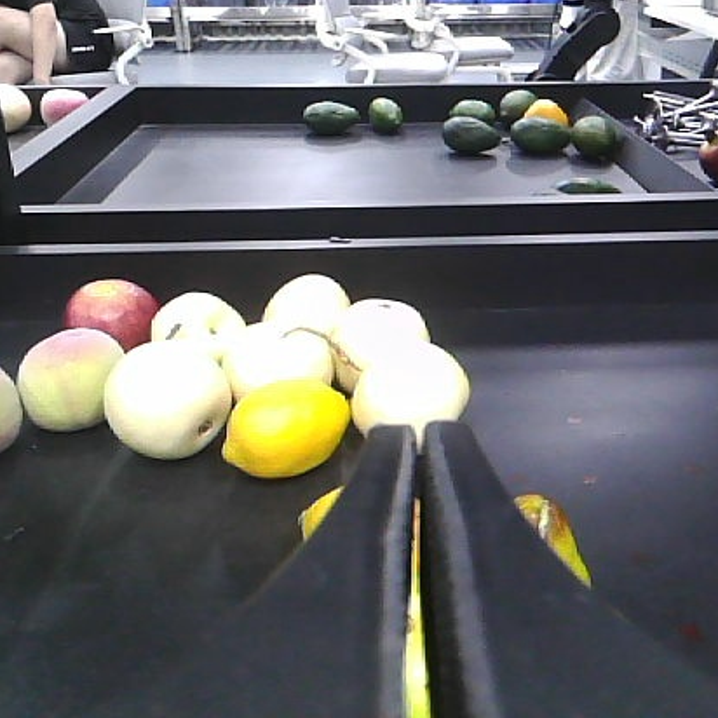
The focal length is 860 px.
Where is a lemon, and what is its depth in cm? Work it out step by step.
Position in the image: (286, 426)
Edge pixels: (228, 432), (346, 425)
Size in pixels = √((346 − 228)² + (432 − 425)²) = 118 px
Physical size ≈ 8.1 cm
Depth = focal length × physical size / size in pixels = 860 × 8.1 / 118 = 59.0 cm
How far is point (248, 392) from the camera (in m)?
0.63
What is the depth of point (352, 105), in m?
1.59
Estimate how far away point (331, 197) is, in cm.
117.8
